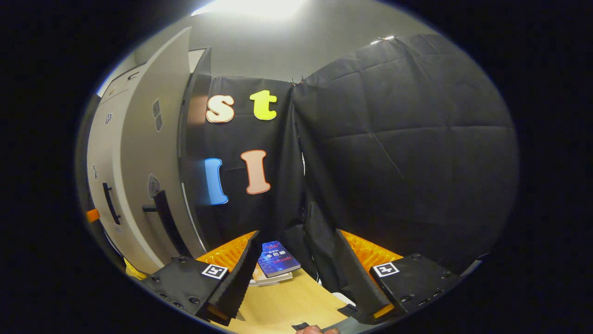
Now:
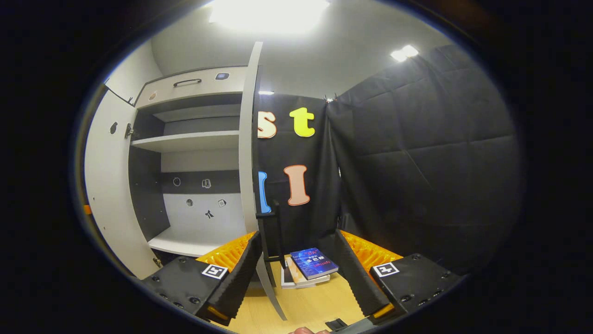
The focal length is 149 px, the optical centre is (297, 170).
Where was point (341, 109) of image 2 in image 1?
[306, 91]
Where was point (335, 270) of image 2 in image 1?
[298, 267]
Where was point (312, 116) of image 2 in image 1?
[275, 98]
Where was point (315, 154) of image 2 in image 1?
[276, 138]
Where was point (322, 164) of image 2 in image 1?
[284, 149]
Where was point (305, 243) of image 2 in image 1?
[265, 235]
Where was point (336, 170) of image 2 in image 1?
[299, 155]
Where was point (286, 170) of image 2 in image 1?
[243, 155]
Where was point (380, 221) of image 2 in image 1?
[347, 212]
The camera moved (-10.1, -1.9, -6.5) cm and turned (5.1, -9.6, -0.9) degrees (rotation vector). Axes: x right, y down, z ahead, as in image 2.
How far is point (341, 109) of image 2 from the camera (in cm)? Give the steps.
In image 1: (306, 91)
Lens distortion: too large to triangulate
Depth: about 95.2 cm
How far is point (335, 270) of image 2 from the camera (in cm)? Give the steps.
In image 1: (298, 267)
Lens distortion: too large to triangulate
Depth: about 51.7 cm
